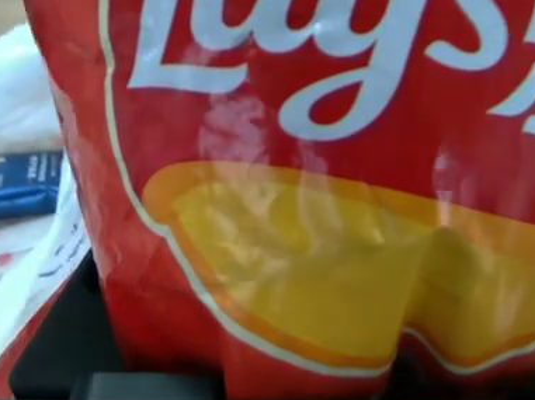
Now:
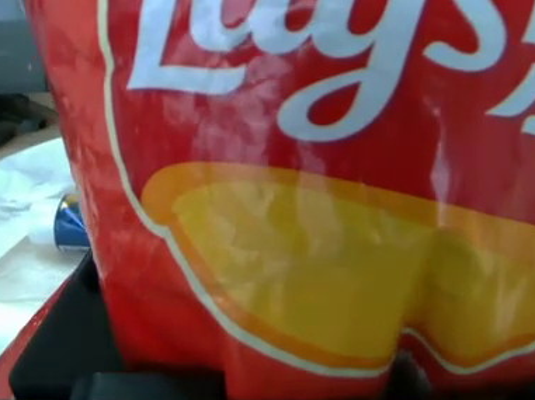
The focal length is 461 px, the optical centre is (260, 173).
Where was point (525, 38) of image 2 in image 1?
moved
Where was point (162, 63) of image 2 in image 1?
moved
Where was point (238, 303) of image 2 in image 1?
moved
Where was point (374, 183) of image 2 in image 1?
moved
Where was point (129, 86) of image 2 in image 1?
moved
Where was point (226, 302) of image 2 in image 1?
moved
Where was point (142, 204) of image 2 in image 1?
moved
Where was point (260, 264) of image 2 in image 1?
moved
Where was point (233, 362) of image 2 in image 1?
moved
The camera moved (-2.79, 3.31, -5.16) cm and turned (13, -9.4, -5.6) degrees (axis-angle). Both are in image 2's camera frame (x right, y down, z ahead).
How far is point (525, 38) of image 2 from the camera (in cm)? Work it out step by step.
Same point in image 1: it moved, so can't triangulate
Depth: about 5.1 cm
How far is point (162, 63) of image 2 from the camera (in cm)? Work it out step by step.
Same point in image 1: it moved, so can't triangulate
Depth: about 5.3 cm
